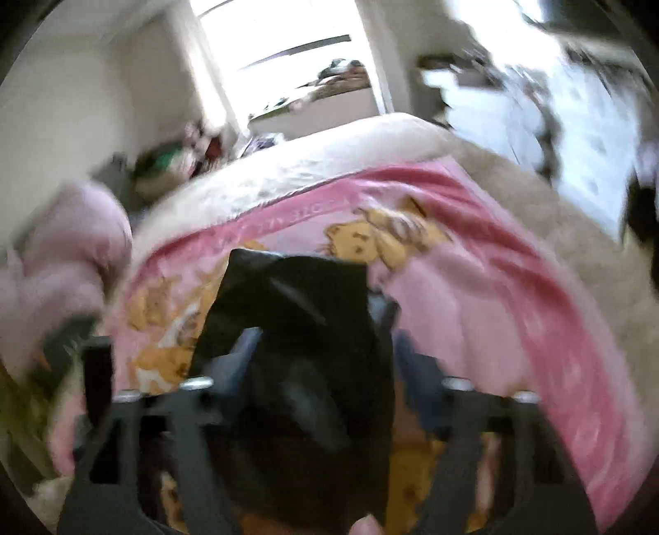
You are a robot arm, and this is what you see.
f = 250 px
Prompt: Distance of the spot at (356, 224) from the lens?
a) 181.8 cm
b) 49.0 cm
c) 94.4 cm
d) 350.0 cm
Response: b

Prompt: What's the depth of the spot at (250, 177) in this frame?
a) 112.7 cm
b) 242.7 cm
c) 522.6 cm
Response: a

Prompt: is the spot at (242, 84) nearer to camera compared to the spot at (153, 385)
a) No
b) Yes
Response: a

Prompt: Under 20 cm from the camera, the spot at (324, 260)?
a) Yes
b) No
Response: b

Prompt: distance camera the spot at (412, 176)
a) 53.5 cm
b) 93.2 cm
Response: a

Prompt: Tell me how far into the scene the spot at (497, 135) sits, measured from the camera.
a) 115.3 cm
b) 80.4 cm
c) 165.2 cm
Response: a

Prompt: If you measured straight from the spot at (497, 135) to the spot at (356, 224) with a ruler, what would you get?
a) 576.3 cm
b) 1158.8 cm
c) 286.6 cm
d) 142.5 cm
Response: d

